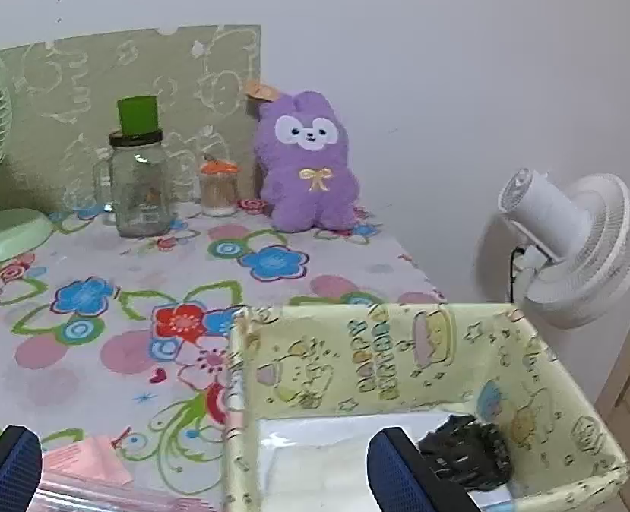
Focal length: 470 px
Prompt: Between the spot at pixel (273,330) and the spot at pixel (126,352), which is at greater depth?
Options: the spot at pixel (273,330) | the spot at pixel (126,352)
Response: the spot at pixel (126,352)

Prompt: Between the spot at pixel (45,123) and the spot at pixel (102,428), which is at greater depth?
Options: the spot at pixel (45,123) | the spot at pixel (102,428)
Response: the spot at pixel (45,123)

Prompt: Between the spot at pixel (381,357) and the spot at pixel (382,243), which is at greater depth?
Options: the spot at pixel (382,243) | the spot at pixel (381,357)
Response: the spot at pixel (382,243)

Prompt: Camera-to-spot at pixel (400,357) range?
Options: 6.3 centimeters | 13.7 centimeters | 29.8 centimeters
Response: 29.8 centimeters

